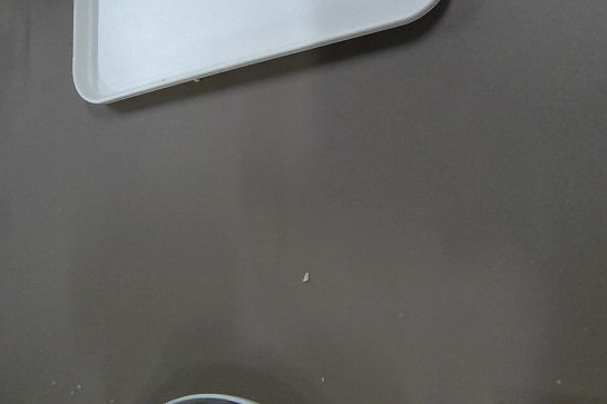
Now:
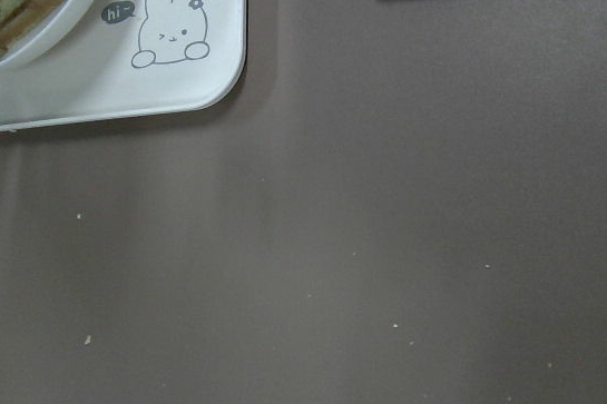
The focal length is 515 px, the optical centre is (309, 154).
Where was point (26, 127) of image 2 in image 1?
[211, 74]
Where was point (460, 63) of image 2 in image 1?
out of view
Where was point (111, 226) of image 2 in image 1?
[318, 159]
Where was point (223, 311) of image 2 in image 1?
[462, 229]
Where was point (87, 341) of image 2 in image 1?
[305, 278]
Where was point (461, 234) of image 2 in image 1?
out of view
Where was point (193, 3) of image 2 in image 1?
out of view
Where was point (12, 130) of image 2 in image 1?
[196, 80]
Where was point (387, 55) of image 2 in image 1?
out of view
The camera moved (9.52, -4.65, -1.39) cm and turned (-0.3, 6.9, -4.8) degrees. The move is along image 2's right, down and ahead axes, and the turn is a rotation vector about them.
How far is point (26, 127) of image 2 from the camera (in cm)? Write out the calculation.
Same point in image 1: (211, 74)
Lens distortion: small
Corrected for the turn = (211, 74) rotated by (0.3, -6.9, 4.8) degrees = (152, 58)
Parallax in x = 152 - 26 = 126 px
Pixels from centre = 152 - 309 = -157 px
Depth = (focal length * move right - pixels from centre * move ahead) / parallax = (515 * 9.52 - (-157) * (-1.39)) / 126 = (4902.8 - 218.23) / 126 = 4684.57 / 126 = 37.2 cm
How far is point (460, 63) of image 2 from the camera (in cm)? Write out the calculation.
Same point in image 1: out of view, so can't triangulate
Depth by eye: about 27.5 cm
